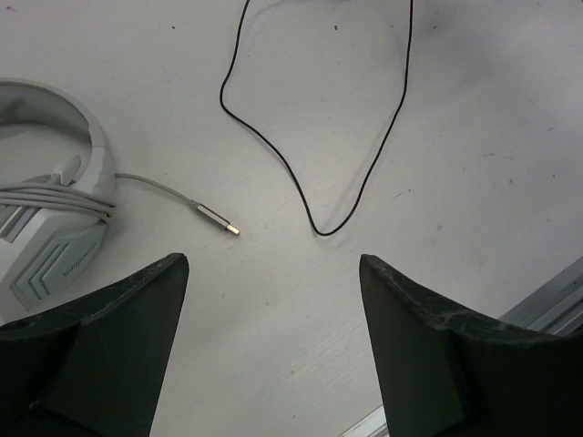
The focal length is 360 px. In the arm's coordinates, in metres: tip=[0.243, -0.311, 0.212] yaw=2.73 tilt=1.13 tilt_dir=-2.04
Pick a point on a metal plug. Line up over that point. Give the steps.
Metal plug: pixel (219, 224)
Going straight down, the gripper lands at: (253, 289)
Error right in the image ≈ -0.035 m
Error up in the image ≈ 0.059 m
Image right, in the arm's axes = (cos(yaw), sin(yaw)) = (cos(2.73), sin(2.73)) = (-0.916, 0.400)
Image up, in the arm's axes = (-sin(yaw), cos(yaw)) = (-0.400, -0.916)
Move = error right · image right + error up · image up = -0.035 · (-0.916, 0.400) + 0.059 · (-0.400, -0.916) = (0.008, -0.068) m
Target = tip + move = (0.243, -0.311) + (0.008, -0.068) = (0.251, -0.379) m
Length of the move = √(0.008² + (-0.068)²) = 0.068 m
Lined up already (within 0.02 m)? 0.068 ≥ 0.02, so no
